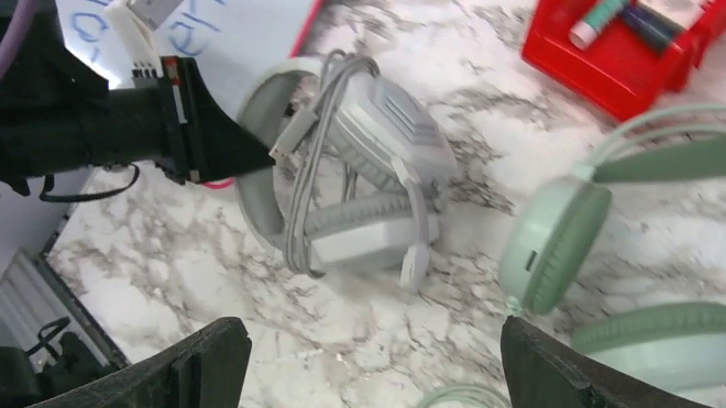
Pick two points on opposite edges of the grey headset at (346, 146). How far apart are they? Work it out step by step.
True size ~ 17.9 cm
Edge pixels: (317, 276), (367, 57)
Size in pixels = sqrt((367 - 317)**2 + (276 - 57)**2) = 225 px
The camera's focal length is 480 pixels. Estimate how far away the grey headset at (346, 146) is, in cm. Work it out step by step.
Distance = focal length * true size / size in pixels = 480 * 17.9 / 225 = 38.2 cm
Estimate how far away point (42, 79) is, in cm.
30.3
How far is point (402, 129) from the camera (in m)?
0.35
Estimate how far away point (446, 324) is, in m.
0.43
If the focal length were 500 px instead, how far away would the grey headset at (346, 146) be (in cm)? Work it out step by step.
Distance = focal length * true size / size in pixels = 500 * 17.9 / 225 = 39.8 cm
